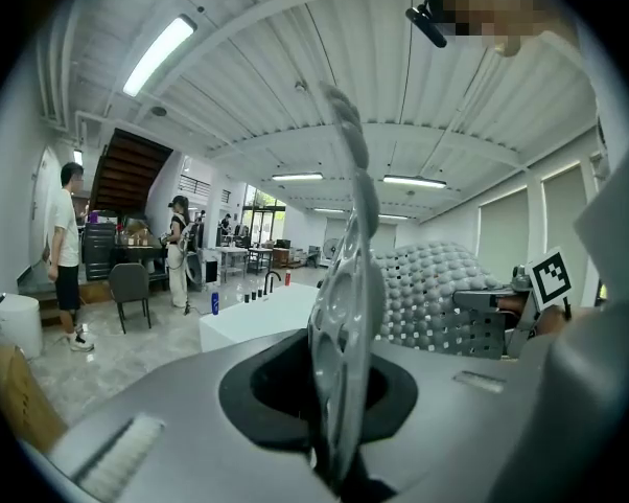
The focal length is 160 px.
<question>From where the camera stands, is the surface at 262,129 or the surface at 388,176 closer?</question>
<answer>the surface at 262,129</answer>
<question>how far away is the surface at 317,168 from the camera in this shot</question>
<answer>11.0 feet</answer>
<question>how far is the surface at 412,173 from the surface at 388,176 in real life</question>
<answer>2.3 feet</answer>
<question>Give me the depth of the surface at 216,323.</question>
<answer>3.1 feet</answer>
<question>Give me the range from the camera to the surface at 412,173.</question>
<answer>8.9 feet</answer>
